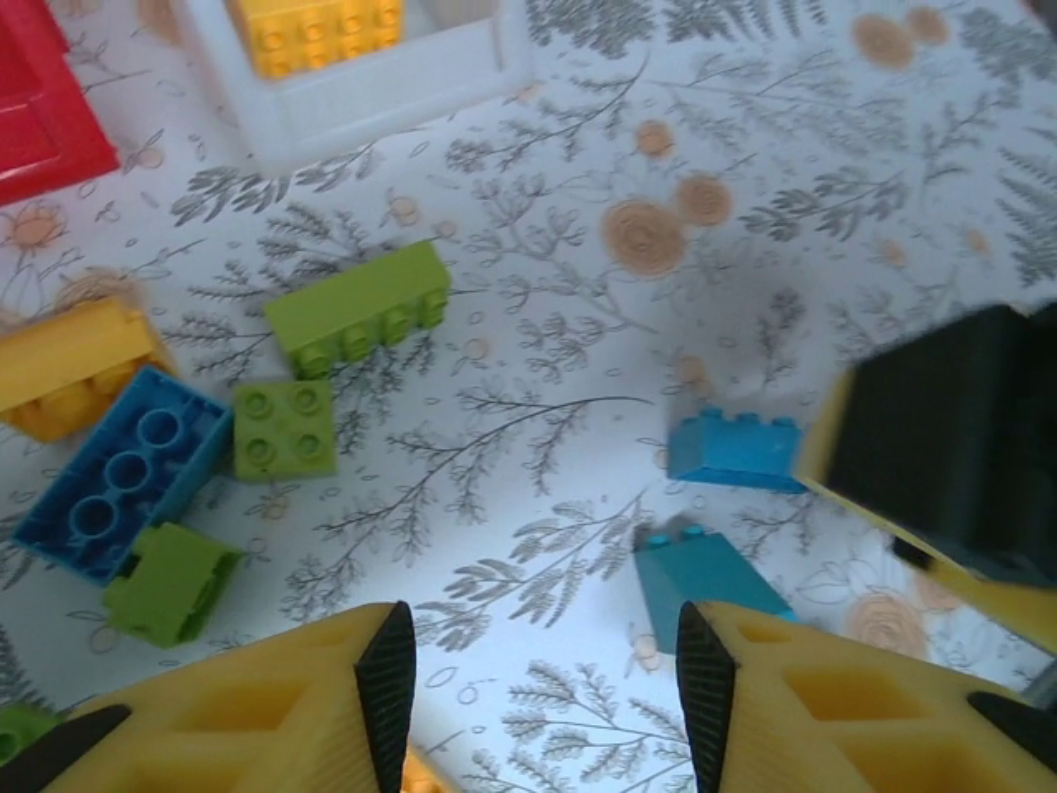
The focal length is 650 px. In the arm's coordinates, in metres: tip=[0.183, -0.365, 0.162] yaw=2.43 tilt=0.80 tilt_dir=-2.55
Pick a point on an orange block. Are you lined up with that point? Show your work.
Orange block: pixel (314, 30)
Spot straight below the gripper: (438, 618)
Offset right in the picture: about -0.061 m
Offset up in the picture: about 0.225 m
Picture right, in the arm's axes = (cos(yaw), sin(yaw)) = (cos(2.43), sin(2.43)) = (-0.757, 0.653)
Picture up, in the arm's axes = (-sin(yaw), cos(yaw)) = (-0.653, -0.757)
Move = offset right * picture right + offset up * picture up = -0.061 * (-0.757, 0.653) + 0.225 * (-0.653, -0.757) = (-0.101, -0.210) m
Goal = tip + move = (0.183, -0.365) + (-0.101, -0.210) = (0.082, -0.575) m
Distance to move = sqrt((-0.101)^2 + (-0.210)^2) = 0.233 m
Lined up (within 0.02 m)? 0.233 >= 0.02, so no
